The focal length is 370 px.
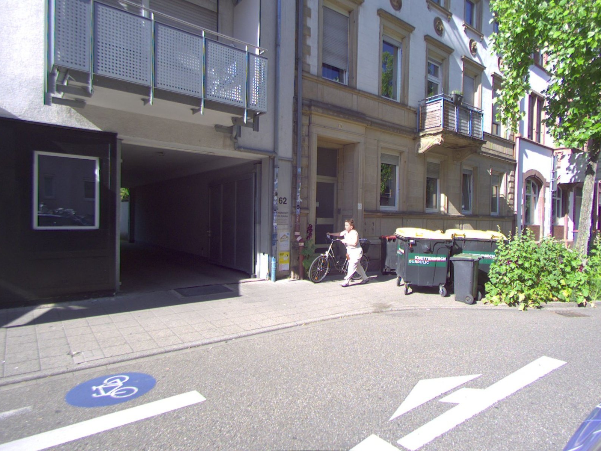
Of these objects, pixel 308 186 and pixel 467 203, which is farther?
pixel 467 203

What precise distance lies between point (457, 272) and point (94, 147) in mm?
7116

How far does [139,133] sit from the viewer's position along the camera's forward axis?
6887 mm

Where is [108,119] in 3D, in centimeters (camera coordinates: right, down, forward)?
(-335, -178, 658)

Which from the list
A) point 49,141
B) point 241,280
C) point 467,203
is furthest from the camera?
point 467,203

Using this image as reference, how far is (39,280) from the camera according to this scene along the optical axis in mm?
6037

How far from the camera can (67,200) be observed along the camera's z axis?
6.30m

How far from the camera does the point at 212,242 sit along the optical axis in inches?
440

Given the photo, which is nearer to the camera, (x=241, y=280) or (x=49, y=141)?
(x=49, y=141)

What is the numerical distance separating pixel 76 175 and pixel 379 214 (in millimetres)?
7555

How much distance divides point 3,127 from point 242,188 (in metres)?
4.84

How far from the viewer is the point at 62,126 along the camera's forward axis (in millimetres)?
6118

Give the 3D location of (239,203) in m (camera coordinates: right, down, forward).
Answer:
(-1.58, -0.55, 9.62)

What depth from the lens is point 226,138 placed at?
26.0 ft

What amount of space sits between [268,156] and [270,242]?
1921 mm

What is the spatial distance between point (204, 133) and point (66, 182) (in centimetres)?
258

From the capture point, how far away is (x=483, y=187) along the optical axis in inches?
569

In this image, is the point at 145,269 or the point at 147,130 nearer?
the point at 147,130

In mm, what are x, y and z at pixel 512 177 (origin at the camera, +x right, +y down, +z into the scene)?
(9158, -2004, 15890)

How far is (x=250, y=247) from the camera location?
29.8ft

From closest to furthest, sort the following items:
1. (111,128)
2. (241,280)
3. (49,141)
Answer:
(49,141)
(111,128)
(241,280)

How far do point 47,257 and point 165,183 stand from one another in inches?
371

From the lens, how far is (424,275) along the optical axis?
25.4ft
